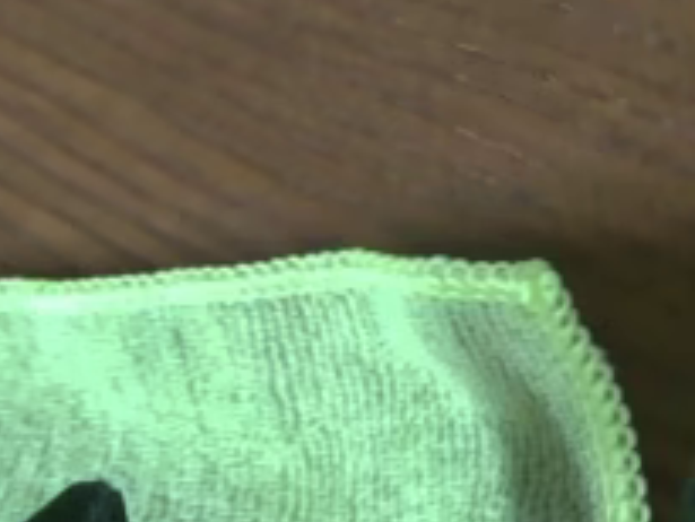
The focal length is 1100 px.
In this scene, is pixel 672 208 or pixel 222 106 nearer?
pixel 672 208

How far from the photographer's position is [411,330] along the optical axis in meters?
0.150

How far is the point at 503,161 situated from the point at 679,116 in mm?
26

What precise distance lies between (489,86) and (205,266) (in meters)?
0.053

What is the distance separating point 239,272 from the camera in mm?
165

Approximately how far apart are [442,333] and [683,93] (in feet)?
0.161

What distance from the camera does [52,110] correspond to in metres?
0.196

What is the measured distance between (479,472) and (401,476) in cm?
1.1

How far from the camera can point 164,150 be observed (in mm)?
185

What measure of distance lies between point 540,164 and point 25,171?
9.2 centimetres

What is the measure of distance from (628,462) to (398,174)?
5.5 cm

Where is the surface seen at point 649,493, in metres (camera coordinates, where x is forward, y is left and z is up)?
(0.142, -0.039, -0.029)

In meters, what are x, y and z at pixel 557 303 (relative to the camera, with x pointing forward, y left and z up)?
(0.147, -0.028, -0.005)

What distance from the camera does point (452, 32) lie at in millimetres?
171

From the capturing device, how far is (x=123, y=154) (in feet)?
0.616

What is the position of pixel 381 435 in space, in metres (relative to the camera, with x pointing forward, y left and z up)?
(0.149, -0.005, -0.023)

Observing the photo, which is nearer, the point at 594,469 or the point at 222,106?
the point at 594,469

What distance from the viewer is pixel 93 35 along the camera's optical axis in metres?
0.197

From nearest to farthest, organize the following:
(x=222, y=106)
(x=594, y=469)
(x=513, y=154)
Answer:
(x=594, y=469), (x=513, y=154), (x=222, y=106)

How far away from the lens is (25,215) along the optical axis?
0.192 m

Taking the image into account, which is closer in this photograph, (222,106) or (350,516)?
(350,516)

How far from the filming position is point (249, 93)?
0.182 m

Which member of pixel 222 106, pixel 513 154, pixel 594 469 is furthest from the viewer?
pixel 222 106
